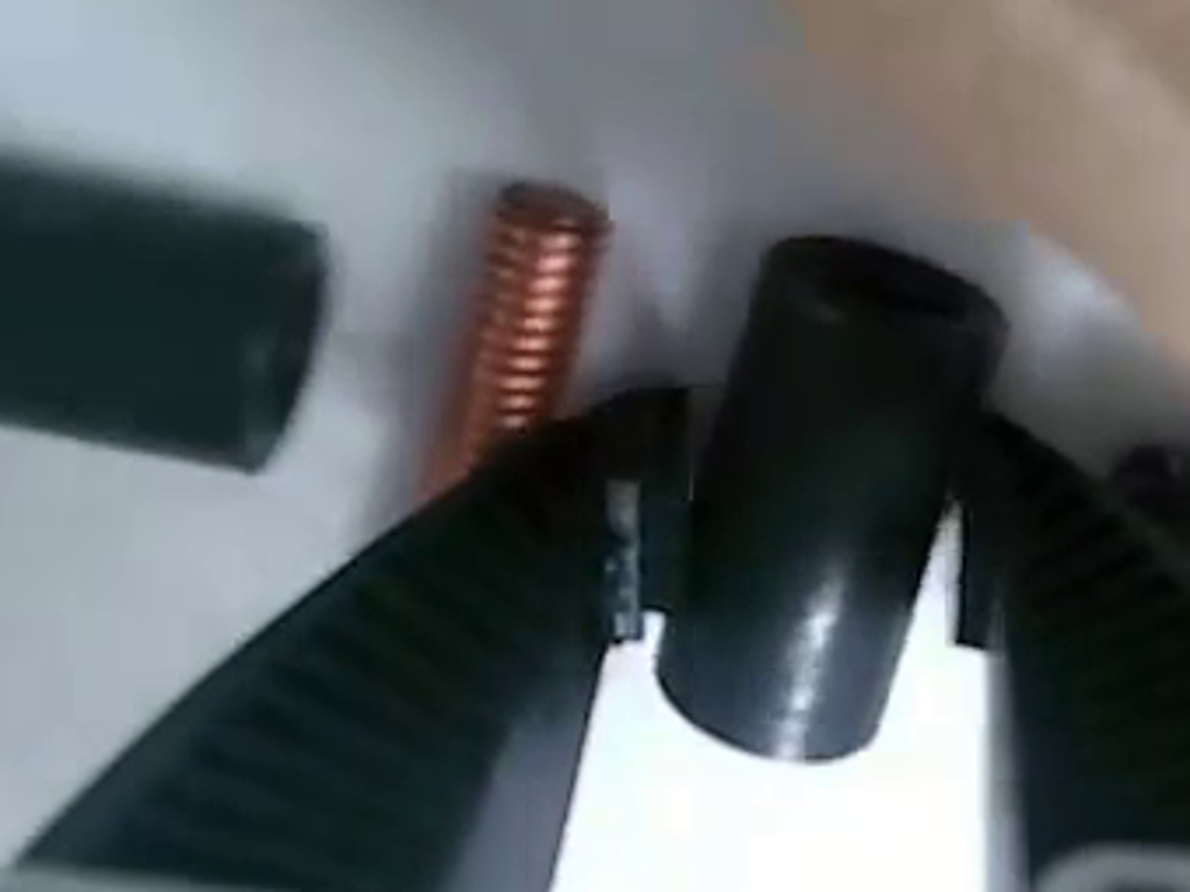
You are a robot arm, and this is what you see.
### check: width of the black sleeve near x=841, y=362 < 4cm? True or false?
True

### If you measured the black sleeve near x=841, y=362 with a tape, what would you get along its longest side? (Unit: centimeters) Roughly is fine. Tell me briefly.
I'd say 4cm.

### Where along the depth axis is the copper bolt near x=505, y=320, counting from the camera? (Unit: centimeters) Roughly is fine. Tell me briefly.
Close to 11cm.

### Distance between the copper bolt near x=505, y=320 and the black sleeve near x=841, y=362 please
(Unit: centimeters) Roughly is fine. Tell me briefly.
approx 2cm

